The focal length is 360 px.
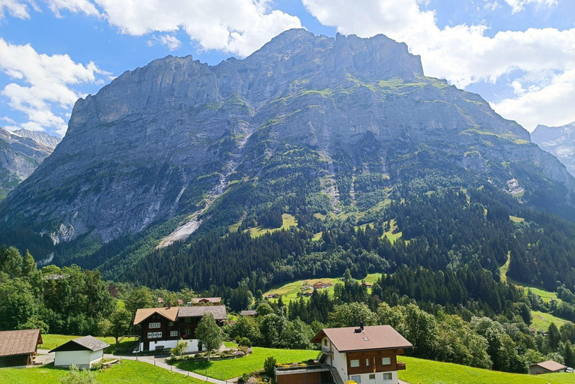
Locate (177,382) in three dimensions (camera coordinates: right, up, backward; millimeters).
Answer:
(-16600, -28529, -54531)

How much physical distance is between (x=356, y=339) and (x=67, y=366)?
4490 centimetres

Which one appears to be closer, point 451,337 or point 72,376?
point 72,376

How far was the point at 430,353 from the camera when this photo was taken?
7394 centimetres

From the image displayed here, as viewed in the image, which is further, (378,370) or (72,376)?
(378,370)

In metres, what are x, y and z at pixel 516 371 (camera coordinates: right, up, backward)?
(50.37, -39.36, -79.62)

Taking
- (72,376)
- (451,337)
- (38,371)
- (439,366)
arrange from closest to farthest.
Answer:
(72,376) → (38,371) → (439,366) → (451,337)

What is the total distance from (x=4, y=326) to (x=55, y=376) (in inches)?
1681

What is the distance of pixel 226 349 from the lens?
250 feet

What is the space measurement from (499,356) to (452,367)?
26994 mm

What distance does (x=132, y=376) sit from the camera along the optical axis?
55.4 m

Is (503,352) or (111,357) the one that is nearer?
(111,357)

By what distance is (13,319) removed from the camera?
79.9 meters

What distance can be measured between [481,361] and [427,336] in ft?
35.7

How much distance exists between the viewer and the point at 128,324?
261 ft

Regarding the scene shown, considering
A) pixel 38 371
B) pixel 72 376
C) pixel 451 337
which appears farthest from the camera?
pixel 451 337

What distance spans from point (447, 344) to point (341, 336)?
32.4 metres

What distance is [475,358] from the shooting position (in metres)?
73.2

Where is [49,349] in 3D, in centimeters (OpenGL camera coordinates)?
(-4519, -2987, -6875)

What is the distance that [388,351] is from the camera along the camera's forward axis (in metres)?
53.1

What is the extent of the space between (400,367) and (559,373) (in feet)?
130

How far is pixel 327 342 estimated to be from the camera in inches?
2280

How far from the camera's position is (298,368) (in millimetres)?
55938
